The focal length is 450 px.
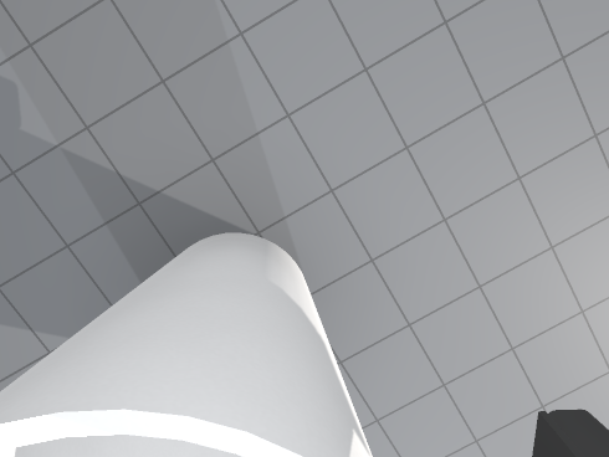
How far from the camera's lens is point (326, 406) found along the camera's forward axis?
6.6 cm

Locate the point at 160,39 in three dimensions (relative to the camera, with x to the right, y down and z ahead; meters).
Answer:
(-0.045, -0.059, 0.139)

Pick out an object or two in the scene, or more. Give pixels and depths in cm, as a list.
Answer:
- cup (173,379): 5.5 cm

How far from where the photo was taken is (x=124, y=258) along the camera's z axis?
0.157 metres

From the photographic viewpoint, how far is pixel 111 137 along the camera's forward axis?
0.480 feet

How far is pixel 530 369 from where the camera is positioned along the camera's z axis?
0.569 feet

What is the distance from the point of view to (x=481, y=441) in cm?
18.1

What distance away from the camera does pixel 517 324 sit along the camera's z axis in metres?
0.168

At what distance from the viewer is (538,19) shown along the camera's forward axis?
5.53 inches

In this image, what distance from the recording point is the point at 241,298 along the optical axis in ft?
0.293

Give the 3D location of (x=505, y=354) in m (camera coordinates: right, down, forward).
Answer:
(0.076, 0.047, 0.171)
